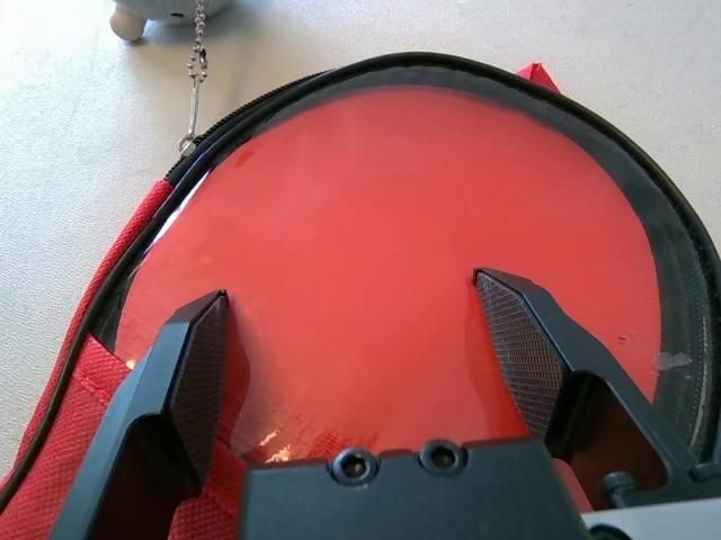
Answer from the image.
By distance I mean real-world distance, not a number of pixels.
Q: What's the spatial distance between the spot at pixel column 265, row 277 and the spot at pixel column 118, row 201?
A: 7.5 cm
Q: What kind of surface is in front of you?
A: It is a plain, pale, lightly textured surface.
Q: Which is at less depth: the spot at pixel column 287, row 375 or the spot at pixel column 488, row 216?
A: the spot at pixel column 287, row 375
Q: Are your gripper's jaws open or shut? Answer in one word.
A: Open
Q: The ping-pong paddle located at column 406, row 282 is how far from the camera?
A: 12.5 cm
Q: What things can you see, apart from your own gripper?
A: A red and black case with a clear window, a ball chain, and part of a pale blue-grey item
